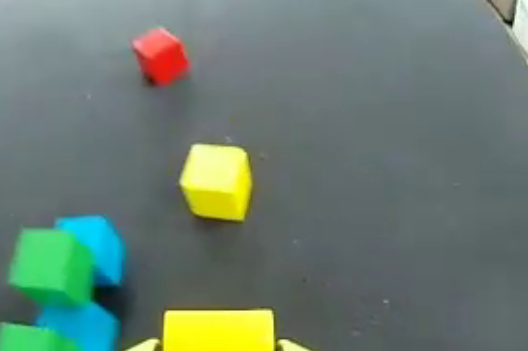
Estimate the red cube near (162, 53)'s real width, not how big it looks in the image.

Maybe 1.4 in.

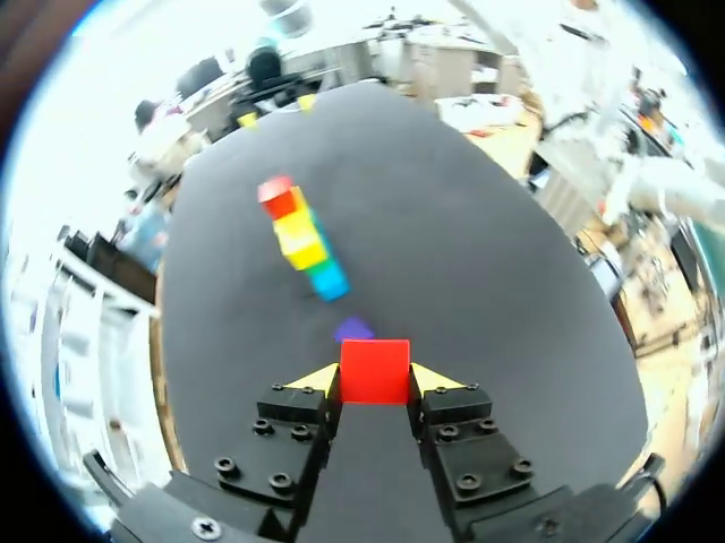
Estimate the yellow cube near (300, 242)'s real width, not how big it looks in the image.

Maybe 1.4 in.

